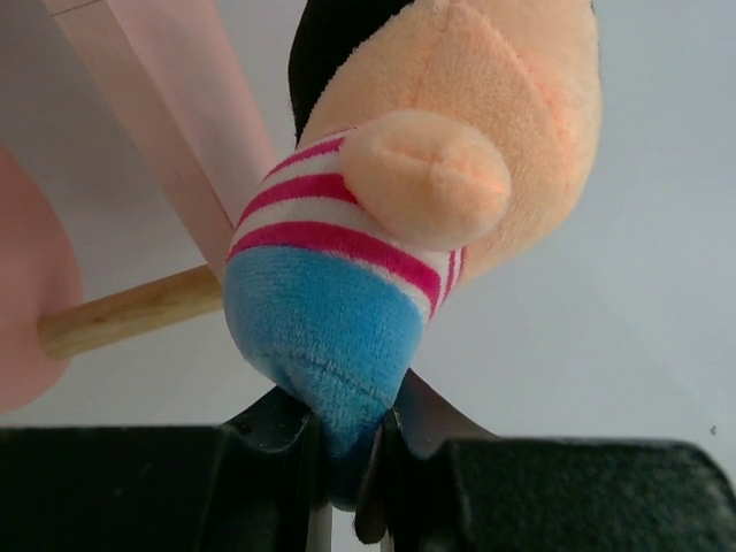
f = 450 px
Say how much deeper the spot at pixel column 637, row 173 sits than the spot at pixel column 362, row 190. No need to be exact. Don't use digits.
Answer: Two hundred ninety-six millimetres.
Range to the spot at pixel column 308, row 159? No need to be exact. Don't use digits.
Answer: Ninety-seven millimetres.
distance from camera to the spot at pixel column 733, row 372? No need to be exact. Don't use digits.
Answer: Four hundred fifty-one millimetres.
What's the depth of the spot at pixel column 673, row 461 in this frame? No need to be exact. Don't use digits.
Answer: Thirty-three millimetres.
